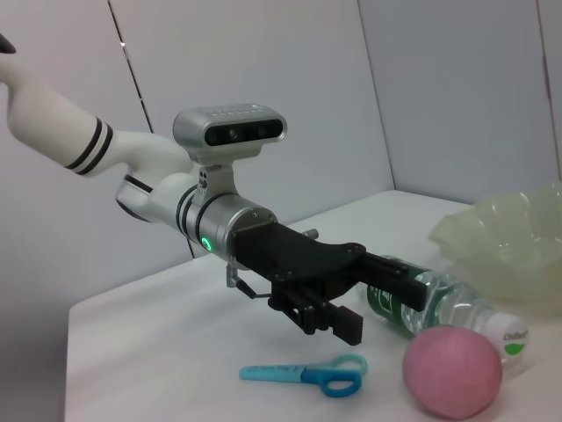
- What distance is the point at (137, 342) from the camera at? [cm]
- I'd say 63.2 centimetres.
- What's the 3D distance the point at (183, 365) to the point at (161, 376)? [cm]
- roughly 2.5 centimetres
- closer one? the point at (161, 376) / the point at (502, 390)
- The point at (502, 390) is closest.
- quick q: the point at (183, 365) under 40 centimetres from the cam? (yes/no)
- No
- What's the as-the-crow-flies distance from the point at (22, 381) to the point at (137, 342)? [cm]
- That's roughly 32.3 centimetres.
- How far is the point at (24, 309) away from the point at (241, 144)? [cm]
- Somewhere around 55.4 centimetres.
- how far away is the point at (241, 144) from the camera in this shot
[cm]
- Approximately 44.5 centimetres.
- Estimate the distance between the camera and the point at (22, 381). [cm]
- Roughly 82.9 centimetres from the viewpoint.
